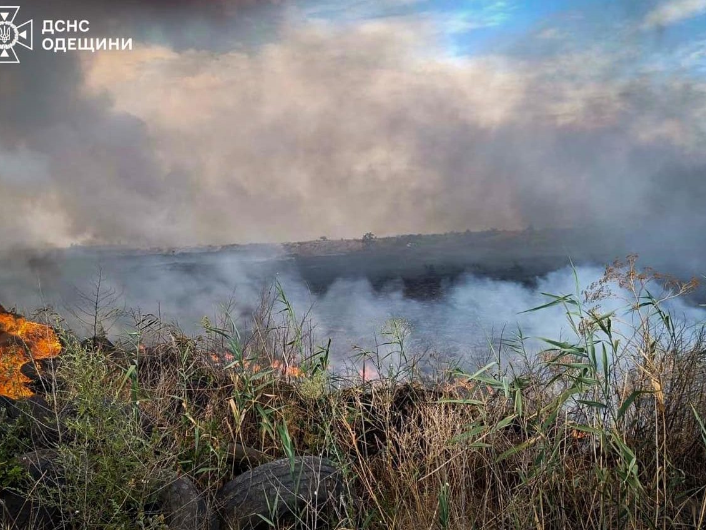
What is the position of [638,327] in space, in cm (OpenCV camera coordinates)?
(179, 39, 370)

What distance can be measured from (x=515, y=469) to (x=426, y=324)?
833 centimetres

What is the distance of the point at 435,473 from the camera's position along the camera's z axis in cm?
392

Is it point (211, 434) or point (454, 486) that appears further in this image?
point (211, 434)

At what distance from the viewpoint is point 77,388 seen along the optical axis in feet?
10.8

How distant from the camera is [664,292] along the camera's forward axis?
3.85m

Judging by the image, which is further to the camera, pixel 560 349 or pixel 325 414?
pixel 325 414

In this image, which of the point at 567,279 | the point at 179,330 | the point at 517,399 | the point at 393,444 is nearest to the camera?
the point at 517,399

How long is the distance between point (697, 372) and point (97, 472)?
3900 mm

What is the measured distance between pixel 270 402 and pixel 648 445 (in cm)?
309

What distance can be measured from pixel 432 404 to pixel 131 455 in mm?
2509

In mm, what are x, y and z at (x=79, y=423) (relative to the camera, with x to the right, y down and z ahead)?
(-1401, 811, 3042)

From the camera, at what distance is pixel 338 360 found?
6622 millimetres

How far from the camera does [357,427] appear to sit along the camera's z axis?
5.17 m

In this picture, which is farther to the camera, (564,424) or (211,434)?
(211,434)

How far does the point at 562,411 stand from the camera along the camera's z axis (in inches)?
157

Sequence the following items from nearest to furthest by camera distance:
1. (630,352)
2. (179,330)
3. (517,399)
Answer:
(517,399) → (630,352) → (179,330)

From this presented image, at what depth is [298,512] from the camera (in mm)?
3835

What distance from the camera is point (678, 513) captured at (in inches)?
120

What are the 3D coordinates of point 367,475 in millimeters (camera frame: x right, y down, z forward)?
(106, 1551, 4370)

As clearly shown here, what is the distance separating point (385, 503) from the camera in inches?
158

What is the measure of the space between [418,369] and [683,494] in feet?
8.42

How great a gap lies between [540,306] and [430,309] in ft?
42.8
